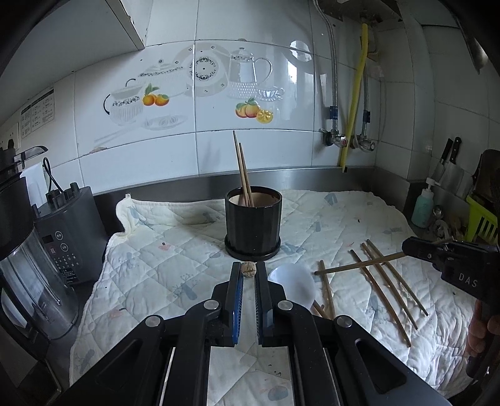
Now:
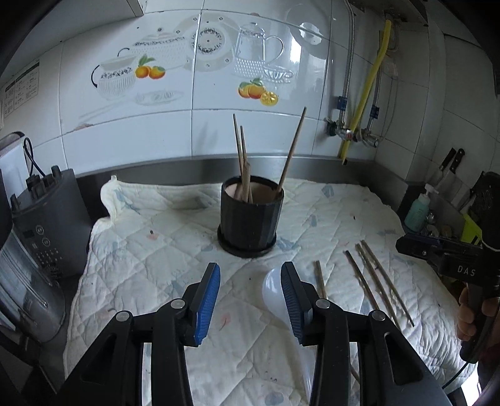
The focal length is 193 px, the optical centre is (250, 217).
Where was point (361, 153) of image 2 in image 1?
[361, 159]
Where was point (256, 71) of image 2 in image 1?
[249, 92]
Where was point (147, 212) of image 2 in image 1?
[159, 228]
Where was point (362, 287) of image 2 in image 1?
[369, 282]
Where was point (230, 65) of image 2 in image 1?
[225, 89]
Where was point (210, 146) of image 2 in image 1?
[214, 164]
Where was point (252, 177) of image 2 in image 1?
[253, 187]
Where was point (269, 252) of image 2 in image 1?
[274, 256]
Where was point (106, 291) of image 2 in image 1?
[119, 294]
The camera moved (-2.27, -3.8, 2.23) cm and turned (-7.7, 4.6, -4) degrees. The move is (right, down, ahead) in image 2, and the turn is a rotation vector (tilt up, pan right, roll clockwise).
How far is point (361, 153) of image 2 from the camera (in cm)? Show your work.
Same point in image 1: (361, 159)
Lens distortion: too large to triangulate
Estimated depth ≈ 58.1 cm
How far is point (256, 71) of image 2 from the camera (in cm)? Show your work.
Same point in image 1: (249, 92)
Lens distortion: too large to triangulate
Estimated depth ≈ 34.1 cm
